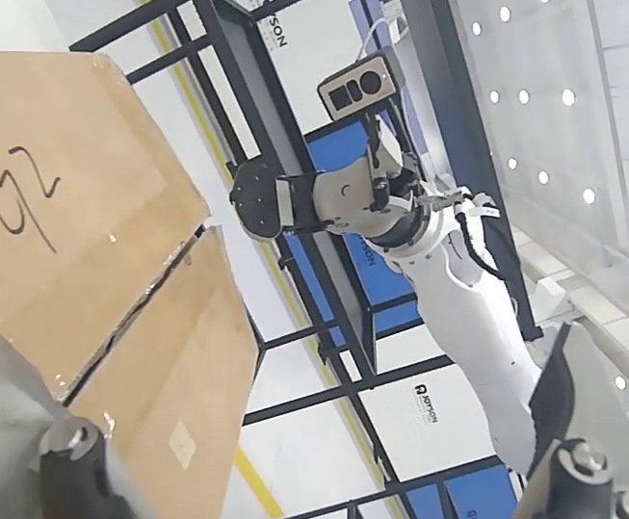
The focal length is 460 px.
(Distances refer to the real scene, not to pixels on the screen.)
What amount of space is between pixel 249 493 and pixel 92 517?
1.97m

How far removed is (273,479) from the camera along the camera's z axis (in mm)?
2003

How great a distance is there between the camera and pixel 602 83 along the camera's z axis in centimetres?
469.3

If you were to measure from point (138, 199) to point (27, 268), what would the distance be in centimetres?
11.1

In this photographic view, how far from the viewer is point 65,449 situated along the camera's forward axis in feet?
0.25

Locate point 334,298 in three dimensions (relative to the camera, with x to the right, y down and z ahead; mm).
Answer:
(39, 77, 891)

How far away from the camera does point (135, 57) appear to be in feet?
7.75

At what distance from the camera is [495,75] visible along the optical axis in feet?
18.62

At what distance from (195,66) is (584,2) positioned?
3.98m

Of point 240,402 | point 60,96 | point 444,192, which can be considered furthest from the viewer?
point 444,192

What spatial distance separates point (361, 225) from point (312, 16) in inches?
106.67

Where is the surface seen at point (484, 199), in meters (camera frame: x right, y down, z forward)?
(0.154, -0.054, 0.418)

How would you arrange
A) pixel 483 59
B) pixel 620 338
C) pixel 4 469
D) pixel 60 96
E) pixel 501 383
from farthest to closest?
pixel 483 59 → pixel 620 338 → pixel 501 383 → pixel 60 96 → pixel 4 469

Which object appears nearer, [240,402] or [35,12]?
[240,402]

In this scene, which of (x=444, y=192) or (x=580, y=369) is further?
(x=444, y=192)

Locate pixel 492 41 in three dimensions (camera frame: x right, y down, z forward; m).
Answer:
(2.114, -2.581, 5.586)

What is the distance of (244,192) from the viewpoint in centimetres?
36.3

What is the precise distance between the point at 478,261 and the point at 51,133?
37.6 cm

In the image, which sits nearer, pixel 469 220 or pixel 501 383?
pixel 469 220

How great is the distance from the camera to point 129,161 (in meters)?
0.28

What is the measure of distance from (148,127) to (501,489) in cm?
323.6

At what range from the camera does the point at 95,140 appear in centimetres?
25.2

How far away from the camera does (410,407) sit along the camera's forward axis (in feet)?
10.57
